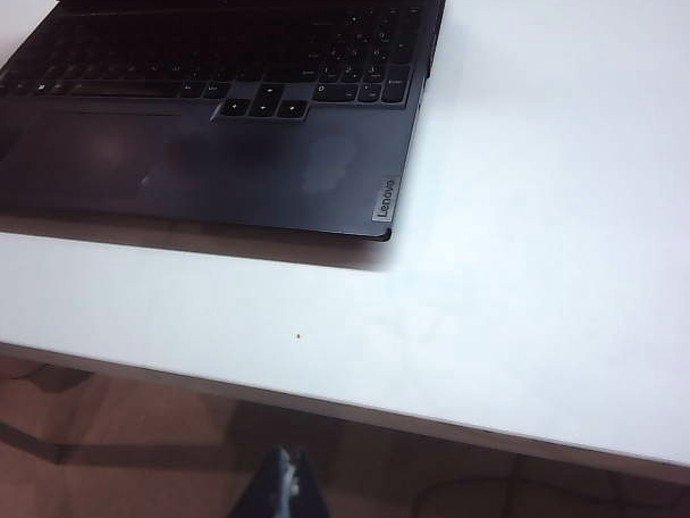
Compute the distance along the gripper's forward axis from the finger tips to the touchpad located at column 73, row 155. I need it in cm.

27

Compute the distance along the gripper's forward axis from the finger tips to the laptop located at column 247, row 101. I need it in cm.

29

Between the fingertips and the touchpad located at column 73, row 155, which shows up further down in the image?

the fingertips

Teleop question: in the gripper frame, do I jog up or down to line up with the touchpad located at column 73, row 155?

down

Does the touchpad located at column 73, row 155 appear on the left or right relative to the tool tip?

left

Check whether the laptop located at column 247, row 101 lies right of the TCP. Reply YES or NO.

NO

